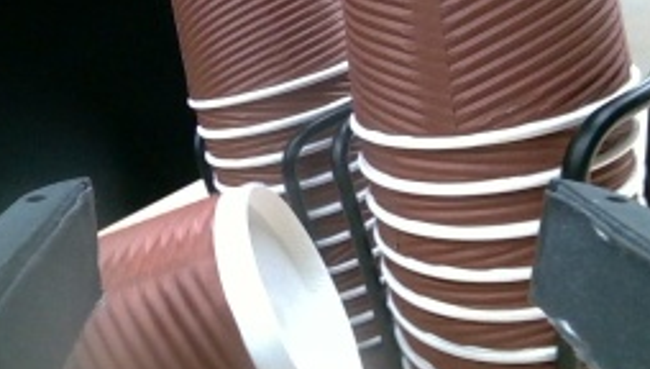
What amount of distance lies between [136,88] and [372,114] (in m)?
1.19

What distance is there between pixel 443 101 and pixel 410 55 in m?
0.02

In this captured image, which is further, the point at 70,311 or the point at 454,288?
the point at 454,288

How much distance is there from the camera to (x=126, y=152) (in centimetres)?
125.4

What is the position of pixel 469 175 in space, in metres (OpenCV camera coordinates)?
(0.040, -0.003, 0.160)

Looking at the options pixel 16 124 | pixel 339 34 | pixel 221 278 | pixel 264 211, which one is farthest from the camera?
pixel 16 124

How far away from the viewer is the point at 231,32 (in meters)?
0.23

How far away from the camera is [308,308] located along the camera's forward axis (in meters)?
0.15

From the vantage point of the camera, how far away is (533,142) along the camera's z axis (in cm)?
15.4

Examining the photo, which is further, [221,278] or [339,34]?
[339,34]

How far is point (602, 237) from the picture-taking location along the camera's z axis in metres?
0.08

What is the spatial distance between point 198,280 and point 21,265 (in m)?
0.04

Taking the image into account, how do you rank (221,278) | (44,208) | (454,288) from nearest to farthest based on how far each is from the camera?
(44,208) → (221,278) → (454,288)

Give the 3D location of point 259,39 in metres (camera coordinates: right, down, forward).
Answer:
(-0.027, -0.059, 0.226)

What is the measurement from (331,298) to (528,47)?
0.09m

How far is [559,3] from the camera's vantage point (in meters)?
0.15

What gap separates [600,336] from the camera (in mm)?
84

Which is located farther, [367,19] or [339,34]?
[339,34]

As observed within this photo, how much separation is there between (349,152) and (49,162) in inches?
43.75

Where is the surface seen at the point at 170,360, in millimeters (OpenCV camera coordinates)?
(-31, 35, 110)

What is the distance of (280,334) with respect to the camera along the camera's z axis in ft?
0.35

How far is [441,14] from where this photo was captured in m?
0.15

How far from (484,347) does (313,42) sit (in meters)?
0.13
